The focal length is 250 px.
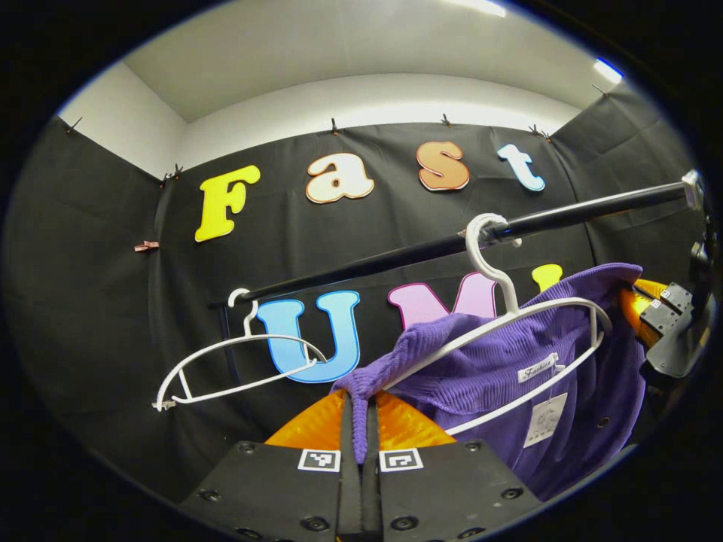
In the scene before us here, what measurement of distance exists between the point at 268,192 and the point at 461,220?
27.24 inches

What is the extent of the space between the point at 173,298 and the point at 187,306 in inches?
3.19

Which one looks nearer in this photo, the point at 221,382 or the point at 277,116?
the point at 221,382

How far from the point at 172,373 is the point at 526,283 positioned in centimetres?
94.7

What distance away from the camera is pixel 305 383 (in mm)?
664

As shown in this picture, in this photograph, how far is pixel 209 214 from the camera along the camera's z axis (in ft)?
2.55

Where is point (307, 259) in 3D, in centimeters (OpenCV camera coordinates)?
(-17.1, -4.2, 74.9)

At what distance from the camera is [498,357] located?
170 millimetres

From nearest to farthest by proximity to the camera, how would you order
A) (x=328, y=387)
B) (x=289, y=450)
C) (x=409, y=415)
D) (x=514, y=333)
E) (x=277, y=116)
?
(x=289, y=450)
(x=409, y=415)
(x=514, y=333)
(x=328, y=387)
(x=277, y=116)

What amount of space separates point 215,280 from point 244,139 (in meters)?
1.01

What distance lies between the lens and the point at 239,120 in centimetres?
117.5

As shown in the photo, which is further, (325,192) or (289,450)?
(325,192)

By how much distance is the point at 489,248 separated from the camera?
71.2 cm

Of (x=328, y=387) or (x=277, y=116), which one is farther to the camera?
(x=277, y=116)

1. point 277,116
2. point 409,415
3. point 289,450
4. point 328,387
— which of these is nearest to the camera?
point 289,450

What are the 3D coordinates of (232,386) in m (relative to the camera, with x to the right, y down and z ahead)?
(-0.460, 0.465, 0.675)

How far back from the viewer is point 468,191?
2.527ft

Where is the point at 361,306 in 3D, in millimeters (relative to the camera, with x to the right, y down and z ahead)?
(-1, 118, 694)

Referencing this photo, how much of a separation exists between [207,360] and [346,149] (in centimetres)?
104.0

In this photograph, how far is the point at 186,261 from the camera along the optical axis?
0.74 metres

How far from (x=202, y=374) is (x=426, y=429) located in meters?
0.92

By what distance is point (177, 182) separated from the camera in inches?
32.01

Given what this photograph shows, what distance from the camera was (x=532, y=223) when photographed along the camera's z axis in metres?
0.15
